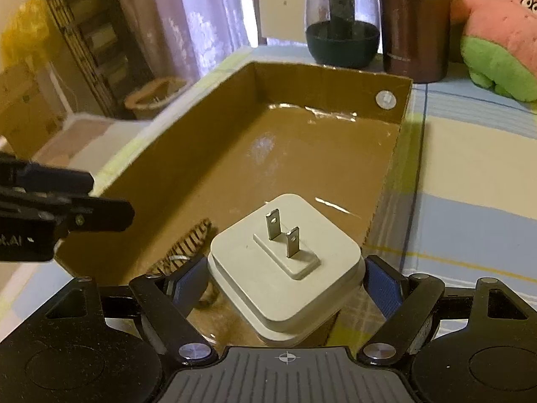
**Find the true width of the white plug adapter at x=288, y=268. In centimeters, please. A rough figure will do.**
5 centimetres.

